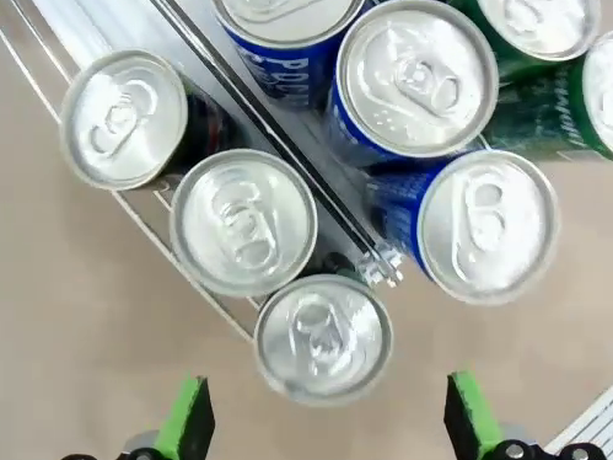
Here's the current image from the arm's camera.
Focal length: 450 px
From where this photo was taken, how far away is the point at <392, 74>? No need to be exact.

13 cm

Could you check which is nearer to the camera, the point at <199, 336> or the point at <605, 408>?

the point at <199, 336>

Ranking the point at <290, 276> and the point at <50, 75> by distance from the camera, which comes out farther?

the point at <50, 75>

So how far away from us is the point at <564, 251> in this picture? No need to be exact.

29 cm

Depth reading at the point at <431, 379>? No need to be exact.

30 cm

